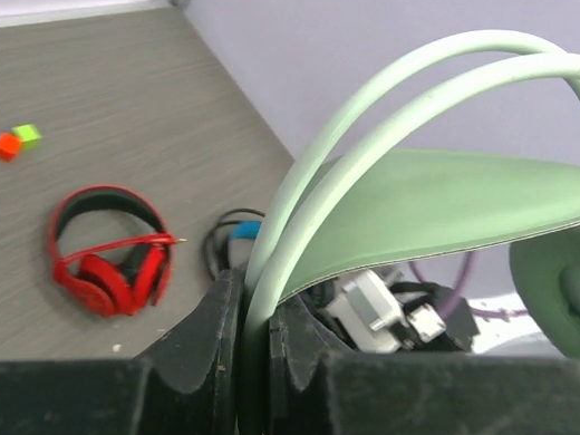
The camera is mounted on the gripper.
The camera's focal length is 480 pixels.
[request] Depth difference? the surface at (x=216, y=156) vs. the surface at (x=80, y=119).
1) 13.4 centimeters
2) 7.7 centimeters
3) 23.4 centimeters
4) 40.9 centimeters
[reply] 1) 13.4 centimeters
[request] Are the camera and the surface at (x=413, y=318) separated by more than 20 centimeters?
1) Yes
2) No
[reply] 1) Yes
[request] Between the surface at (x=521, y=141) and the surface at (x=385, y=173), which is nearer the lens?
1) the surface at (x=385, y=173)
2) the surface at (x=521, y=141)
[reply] 1) the surface at (x=385, y=173)
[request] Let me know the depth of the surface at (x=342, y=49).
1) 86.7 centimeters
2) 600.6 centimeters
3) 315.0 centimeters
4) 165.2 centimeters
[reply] 1) 86.7 centimeters
